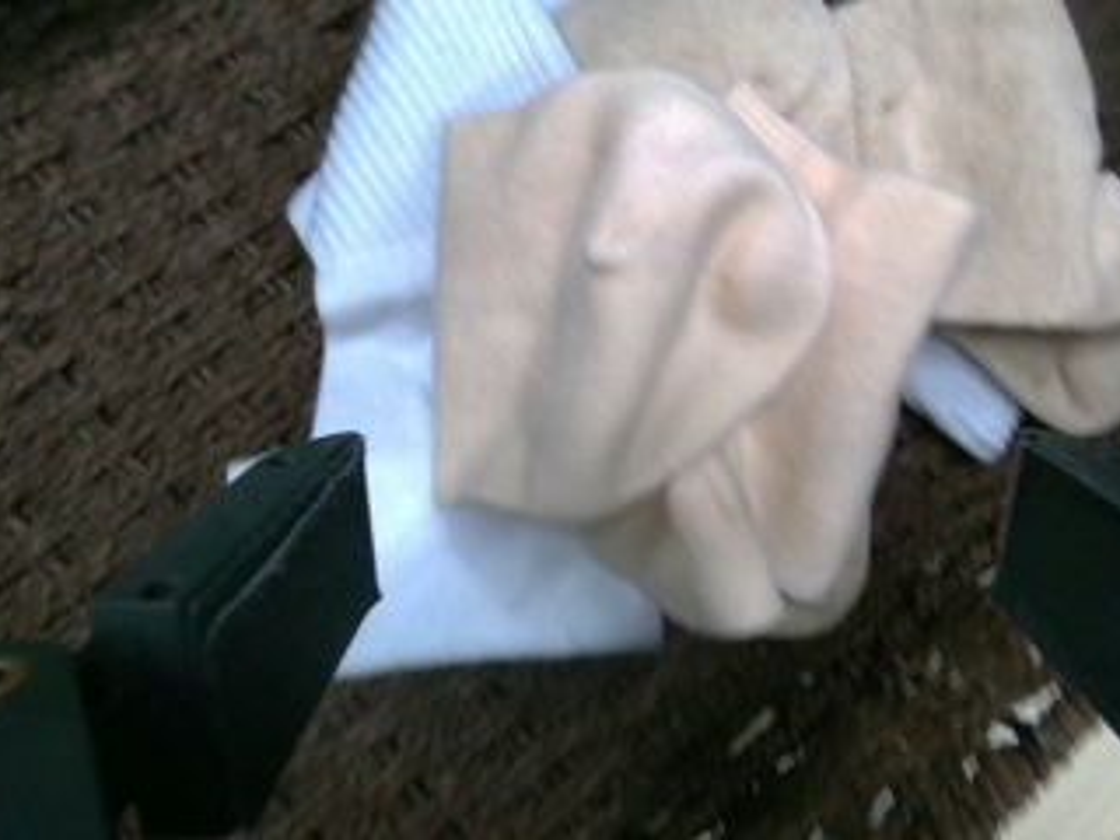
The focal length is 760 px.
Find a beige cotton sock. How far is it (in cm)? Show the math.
Location: (635, 253)
Endpoints: (631, 75), (631, 498)
Apparent span = 498 - 75 = 423 px
True span: about 7.2 cm
Depth = focal length * true span / apparent span = 760 * 7.2 / 423 = 12.9 cm
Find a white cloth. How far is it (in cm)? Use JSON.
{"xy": [495, 586], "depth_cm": 16.4}
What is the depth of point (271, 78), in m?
0.177
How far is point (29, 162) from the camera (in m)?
0.166
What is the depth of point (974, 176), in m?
0.179
